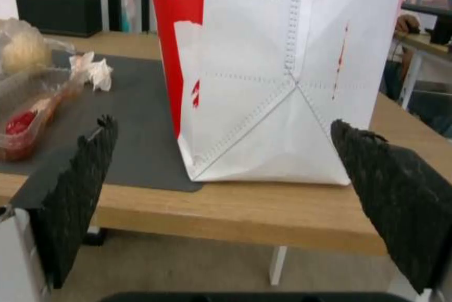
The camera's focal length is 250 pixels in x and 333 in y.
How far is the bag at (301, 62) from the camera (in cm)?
28.3
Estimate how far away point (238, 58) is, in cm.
25.9
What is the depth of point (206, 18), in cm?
25.3
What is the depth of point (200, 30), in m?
0.257
